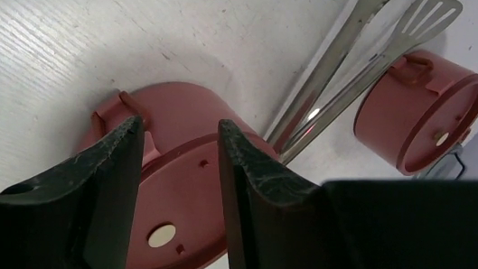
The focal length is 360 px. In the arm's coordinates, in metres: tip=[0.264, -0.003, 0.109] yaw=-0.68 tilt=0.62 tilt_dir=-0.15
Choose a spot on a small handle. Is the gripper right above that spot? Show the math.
Small handle: pixel (407, 79)
Going straight down, the gripper lands at: (102, 37)
Offset right in the image ≈ 0.319 m
Offset up in the image ≈ -0.116 m
Image right, in the arm's axes = (cos(yaw), sin(yaw)) = (cos(-0.68), sin(-0.68)) = (0.778, -0.629)
Image up, in the arm's axes = (-sin(yaw), cos(yaw)) = (0.629, 0.778)
Move = offset right · image right + offset up · image up = 0.319 · (0.778, -0.629) + (-0.116) · (0.629, 0.778) = (0.175, -0.291) m
Goal = tip + move = (0.264, -0.003) + (0.175, -0.291) = (0.439, -0.294) m
Length of the move = √(0.175² + (-0.291)²) = 0.340 m
Lined up (within 0.02 m)? 0.340 ≥ 0.02, so no
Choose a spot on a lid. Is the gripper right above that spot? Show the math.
Lid: pixel (445, 125)
Going straight down, the gripper lands at: (102, 37)
Offset right in the image ≈ 0.390 m
Offset up in the image ≈ -0.189 m
Image right, in the arm's axes = (cos(yaw), sin(yaw)) = (cos(-0.68), sin(-0.68)) = (0.778, -0.629)
Image up, in the arm's axes = (-sin(yaw), cos(yaw)) = (0.629, 0.778)
Move = offset right · image right + offset up · image up = 0.390 · (0.778, -0.629) + (-0.189) · (0.629, 0.778) = (0.185, -0.392) m
Goal = tip + move = (0.264, -0.003) + (0.185, -0.392) = (0.449, -0.395) m
Length of the move = √(0.185² + (-0.392)²) = 0.433 m
Lined up (within 0.02 m)? 0.433 ≥ 0.02, so no
